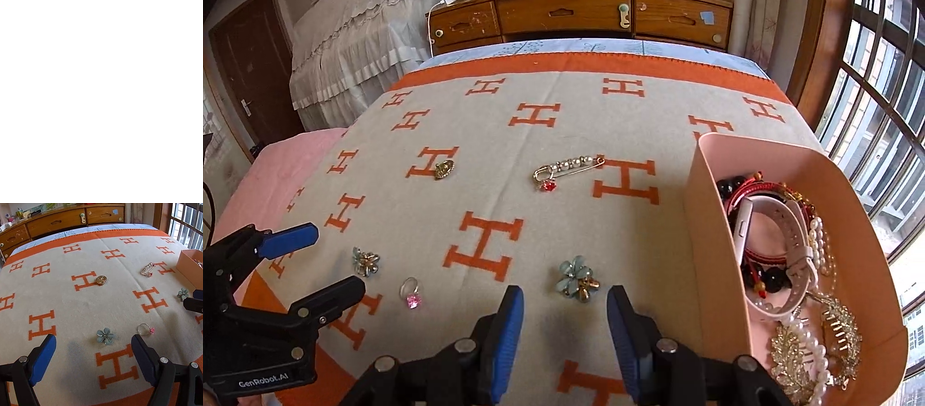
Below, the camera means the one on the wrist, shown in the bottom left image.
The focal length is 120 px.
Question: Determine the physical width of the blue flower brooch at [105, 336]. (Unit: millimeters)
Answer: Probably around 20 millimeters.

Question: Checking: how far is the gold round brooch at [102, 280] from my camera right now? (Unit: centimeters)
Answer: It's about 19.8 centimeters away.

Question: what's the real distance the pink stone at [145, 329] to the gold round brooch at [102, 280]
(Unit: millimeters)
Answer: Estimated: 109 millimeters.

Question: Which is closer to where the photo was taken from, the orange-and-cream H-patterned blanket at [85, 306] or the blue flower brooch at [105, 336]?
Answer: The nearer one is the blue flower brooch.

